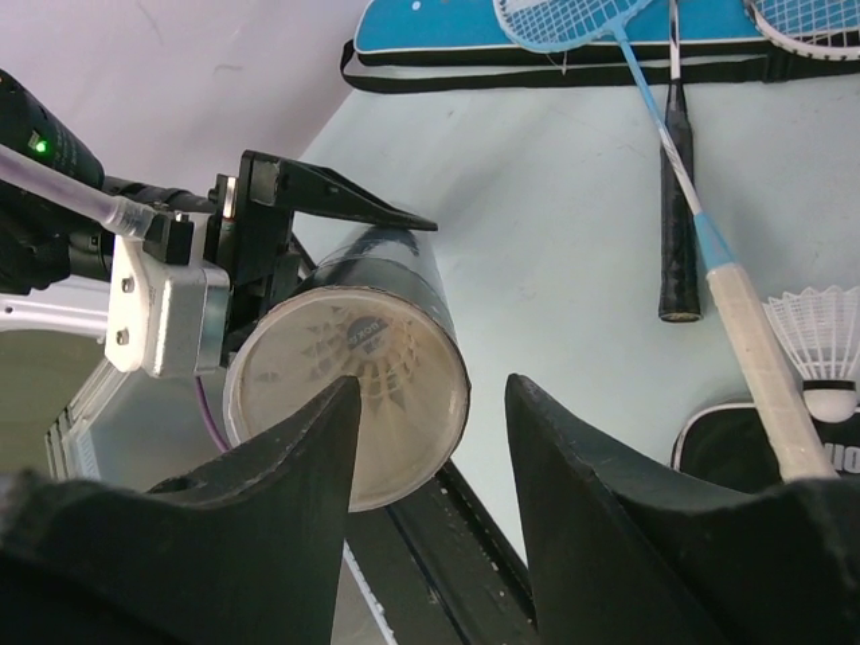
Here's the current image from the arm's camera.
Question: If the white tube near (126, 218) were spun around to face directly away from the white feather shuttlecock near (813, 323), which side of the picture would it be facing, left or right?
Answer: Left.

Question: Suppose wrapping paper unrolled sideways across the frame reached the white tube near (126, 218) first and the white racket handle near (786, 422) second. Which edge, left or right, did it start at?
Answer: Left.

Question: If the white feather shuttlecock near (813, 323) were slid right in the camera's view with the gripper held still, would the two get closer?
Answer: No.

